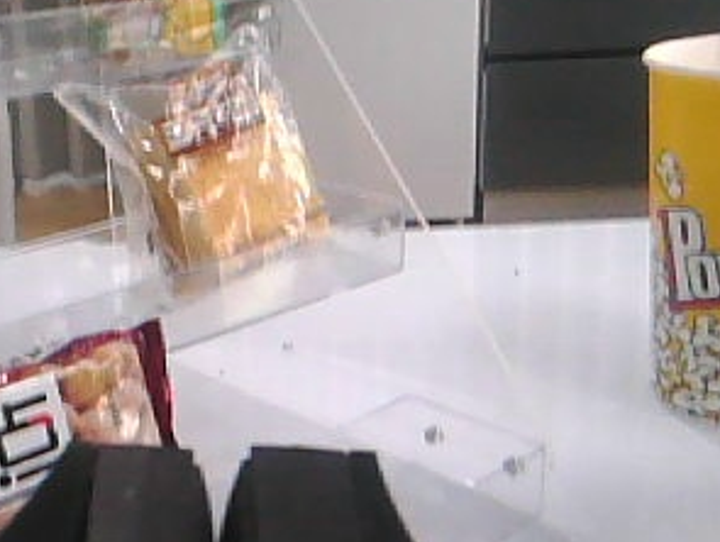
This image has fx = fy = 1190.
Input: Work out how far the point at column 59, row 333 is from the camera's viewpoint. Give it in centimetres.
Output: 41.3 cm.
Input: which one closer to camera, the point at column 667, row 343 or the point at column 298, row 518?
Output: The point at column 298, row 518.
Input: What's the camera depth reading for the point at column 179, row 162? Give it in centimetres.
Output: 48.0 cm.
Input: What's the distance from my viewpoint to the point at column 196, row 362? Give it in centimetres.
Output: 70.6 cm.
Input: Could you estimate how far the point at column 421, row 450 is from the camera? Give it in centimetres.
Output: 58.8 cm.
Input: how far the point at column 59, row 333 from the point at column 298, row 518
Give it in centimetres.
Output: 32.9 cm.
